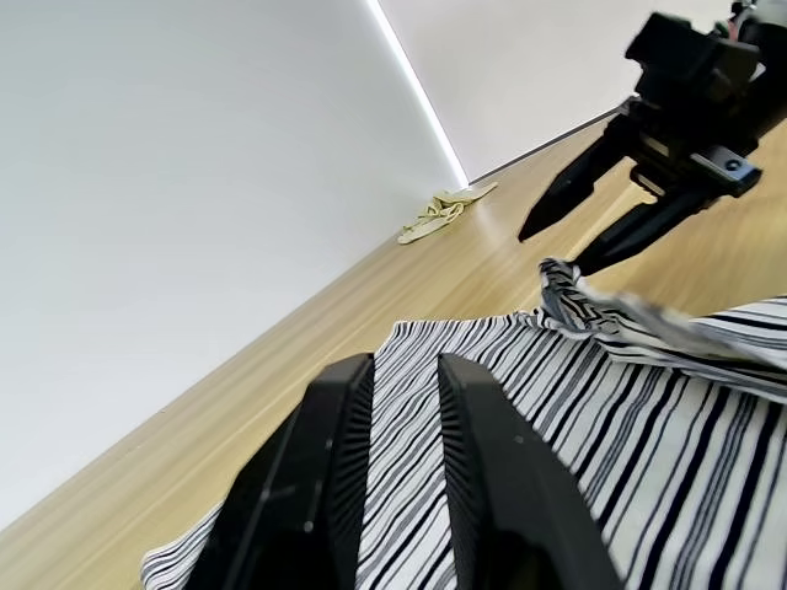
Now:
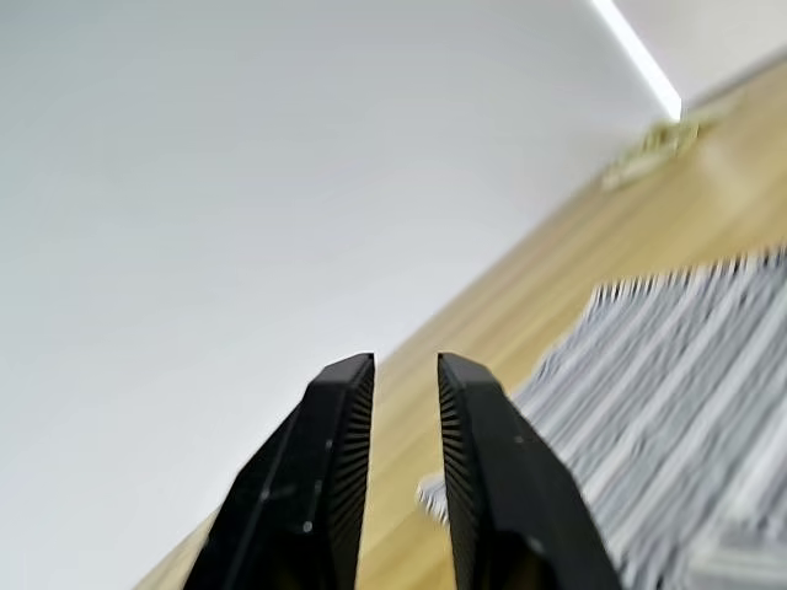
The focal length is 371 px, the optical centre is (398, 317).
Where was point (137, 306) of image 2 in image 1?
out of view
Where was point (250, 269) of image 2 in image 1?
out of view
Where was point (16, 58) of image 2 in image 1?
out of view
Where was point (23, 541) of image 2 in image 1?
out of view
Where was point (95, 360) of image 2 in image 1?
out of view
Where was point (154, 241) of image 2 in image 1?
out of view
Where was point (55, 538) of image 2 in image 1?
out of view
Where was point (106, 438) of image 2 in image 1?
out of view
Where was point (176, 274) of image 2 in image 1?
out of view
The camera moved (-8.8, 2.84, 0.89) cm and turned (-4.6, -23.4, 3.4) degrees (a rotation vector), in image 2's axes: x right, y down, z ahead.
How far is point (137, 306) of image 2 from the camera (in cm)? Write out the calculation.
In image 1: out of view, so can't triangulate
Depth by eye ≈ 62.7 cm
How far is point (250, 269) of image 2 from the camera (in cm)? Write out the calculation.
In image 1: out of view, so can't triangulate
Depth by eye ≈ 66.9 cm
